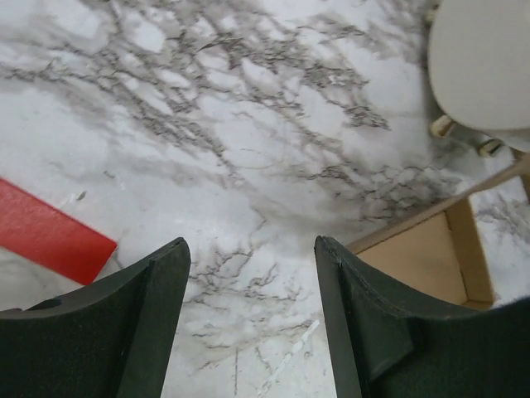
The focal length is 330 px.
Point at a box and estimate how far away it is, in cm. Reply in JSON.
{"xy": [431, 256], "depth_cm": 37.0}
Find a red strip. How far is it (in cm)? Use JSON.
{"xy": [50, 237], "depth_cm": 17.0}
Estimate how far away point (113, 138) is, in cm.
20.2
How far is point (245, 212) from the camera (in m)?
0.247
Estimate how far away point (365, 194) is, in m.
0.322
